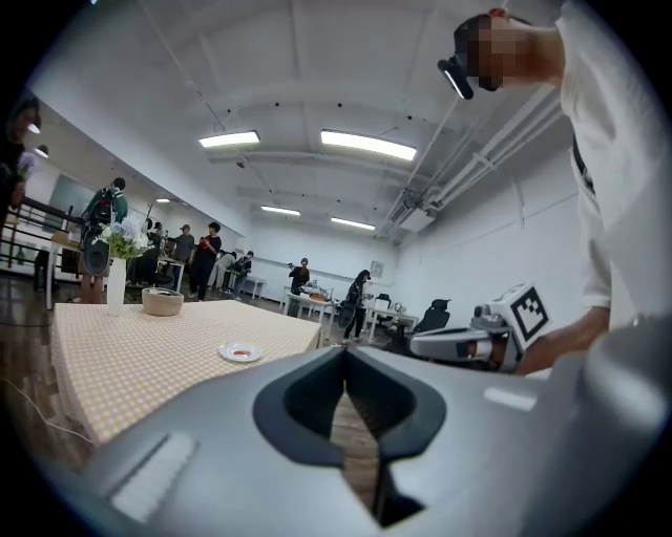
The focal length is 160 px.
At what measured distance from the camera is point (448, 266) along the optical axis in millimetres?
2587

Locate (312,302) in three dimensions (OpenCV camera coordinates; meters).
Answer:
(-0.443, 0.572, 2.555)

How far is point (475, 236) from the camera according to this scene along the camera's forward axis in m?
2.018

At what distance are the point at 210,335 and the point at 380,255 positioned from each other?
5326mm

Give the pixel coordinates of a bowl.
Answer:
(163, 301)

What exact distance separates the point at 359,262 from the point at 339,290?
114.9cm

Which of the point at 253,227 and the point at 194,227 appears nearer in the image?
the point at 194,227

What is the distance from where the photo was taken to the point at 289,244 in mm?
5340

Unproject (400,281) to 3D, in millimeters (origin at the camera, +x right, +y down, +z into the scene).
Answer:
(1920, 430, 4778)

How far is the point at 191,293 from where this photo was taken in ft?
9.710

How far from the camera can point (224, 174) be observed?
139.74 inches

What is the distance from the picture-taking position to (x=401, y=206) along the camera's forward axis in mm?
3132

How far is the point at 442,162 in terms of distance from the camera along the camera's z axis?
7.468ft

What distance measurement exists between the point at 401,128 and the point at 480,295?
276.0 centimetres

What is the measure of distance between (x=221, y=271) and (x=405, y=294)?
18.172ft

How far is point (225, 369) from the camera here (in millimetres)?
347

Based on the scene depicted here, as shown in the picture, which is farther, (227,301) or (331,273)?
(331,273)

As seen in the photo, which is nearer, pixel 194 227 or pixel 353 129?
pixel 353 129
